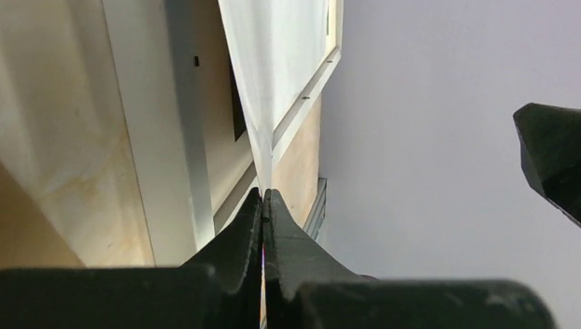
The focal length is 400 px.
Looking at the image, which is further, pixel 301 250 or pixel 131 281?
pixel 301 250

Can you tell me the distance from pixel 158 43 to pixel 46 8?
0.036 meters

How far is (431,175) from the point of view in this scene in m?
0.676

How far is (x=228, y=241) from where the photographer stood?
0.094m

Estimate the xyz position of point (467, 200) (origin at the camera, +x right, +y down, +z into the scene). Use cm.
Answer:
(28.7, 5.8, 67.9)

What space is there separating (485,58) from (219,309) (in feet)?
2.079

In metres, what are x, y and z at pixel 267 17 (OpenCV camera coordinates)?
(-0.016, -0.101, 0.272)

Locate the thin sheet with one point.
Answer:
(261, 123)

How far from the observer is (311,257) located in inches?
3.37

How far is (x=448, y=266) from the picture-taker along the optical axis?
73.8cm

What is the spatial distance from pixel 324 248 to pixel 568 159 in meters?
0.556

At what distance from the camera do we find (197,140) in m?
0.167

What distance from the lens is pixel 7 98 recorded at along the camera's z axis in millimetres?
105

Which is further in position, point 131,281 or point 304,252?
point 304,252

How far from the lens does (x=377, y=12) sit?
0.590 meters

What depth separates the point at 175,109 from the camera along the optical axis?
15.0 centimetres

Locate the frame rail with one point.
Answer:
[142,108]

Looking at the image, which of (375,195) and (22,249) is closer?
(22,249)

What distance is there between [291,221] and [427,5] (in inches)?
21.79
